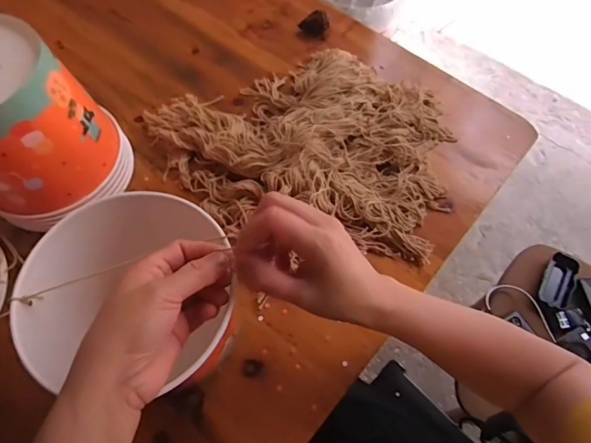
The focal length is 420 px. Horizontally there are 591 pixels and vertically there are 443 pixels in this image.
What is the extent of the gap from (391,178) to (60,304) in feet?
1.169

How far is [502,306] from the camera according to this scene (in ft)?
2.379

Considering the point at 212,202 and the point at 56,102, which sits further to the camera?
the point at 212,202

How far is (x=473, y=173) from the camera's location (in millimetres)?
526

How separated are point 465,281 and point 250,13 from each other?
2.966 feet

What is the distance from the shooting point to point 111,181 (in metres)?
0.487

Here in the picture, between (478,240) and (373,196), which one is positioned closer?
(373,196)

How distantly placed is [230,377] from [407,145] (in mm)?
335

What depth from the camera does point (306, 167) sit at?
470mm

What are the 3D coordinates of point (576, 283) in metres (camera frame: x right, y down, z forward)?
(0.509, 0.113, 0.720)

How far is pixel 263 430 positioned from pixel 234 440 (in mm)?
28

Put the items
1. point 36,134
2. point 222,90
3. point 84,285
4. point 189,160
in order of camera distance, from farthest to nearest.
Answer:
point 222,90 > point 189,160 > point 36,134 > point 84,285

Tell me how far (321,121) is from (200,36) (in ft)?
0.856

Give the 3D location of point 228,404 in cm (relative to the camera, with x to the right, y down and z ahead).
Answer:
(-6.4, 17.8, 40.9)

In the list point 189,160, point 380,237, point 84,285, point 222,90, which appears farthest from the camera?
point 222,90

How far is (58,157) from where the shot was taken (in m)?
0.422

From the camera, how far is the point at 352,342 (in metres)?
0.431

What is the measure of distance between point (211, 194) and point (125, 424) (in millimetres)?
287

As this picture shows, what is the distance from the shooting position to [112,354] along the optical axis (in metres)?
0.249

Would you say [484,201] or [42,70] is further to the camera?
[484,201]

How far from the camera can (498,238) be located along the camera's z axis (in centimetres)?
122.7

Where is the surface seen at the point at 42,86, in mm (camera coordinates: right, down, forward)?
(-226, -122, 391)

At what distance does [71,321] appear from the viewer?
33.7 centimetres
